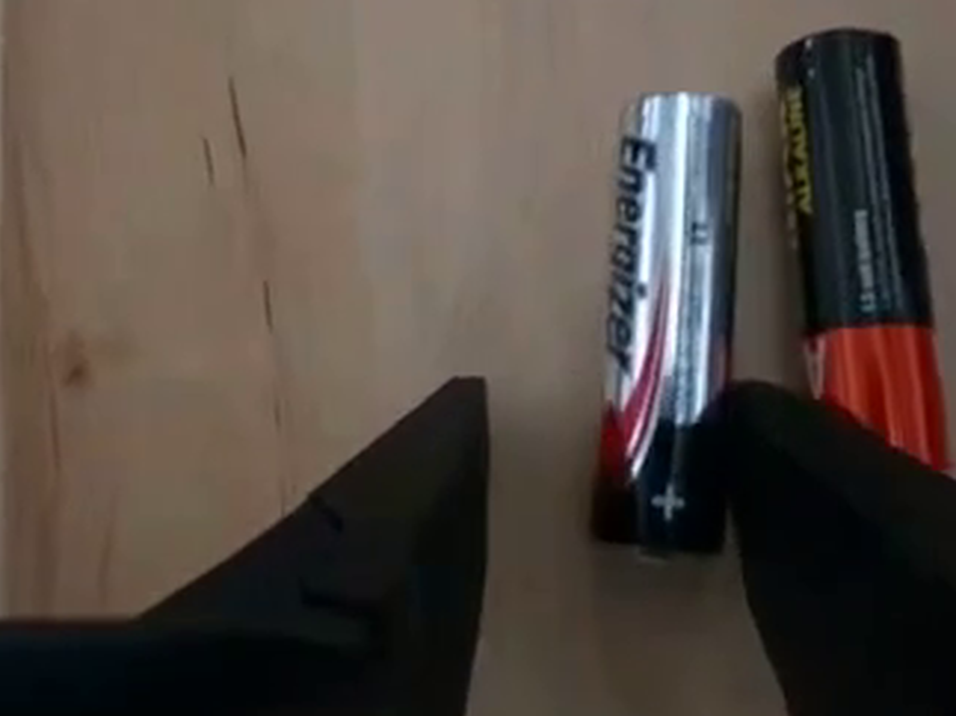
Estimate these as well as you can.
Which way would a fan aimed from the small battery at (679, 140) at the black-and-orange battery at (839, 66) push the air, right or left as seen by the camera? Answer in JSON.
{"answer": "right"}

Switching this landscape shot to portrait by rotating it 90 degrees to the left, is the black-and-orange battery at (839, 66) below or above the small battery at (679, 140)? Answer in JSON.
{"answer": "above"}

